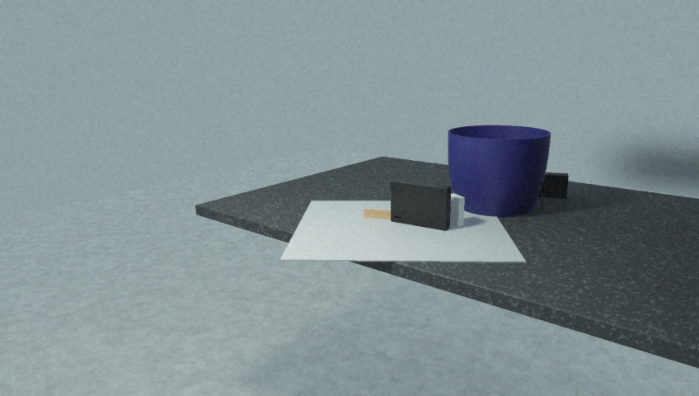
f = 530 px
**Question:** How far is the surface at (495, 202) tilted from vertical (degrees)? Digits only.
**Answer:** 16

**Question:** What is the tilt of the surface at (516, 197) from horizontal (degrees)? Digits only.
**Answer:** 75

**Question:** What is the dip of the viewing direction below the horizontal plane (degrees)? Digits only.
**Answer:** 15

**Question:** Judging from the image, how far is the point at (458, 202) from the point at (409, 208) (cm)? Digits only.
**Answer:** 11

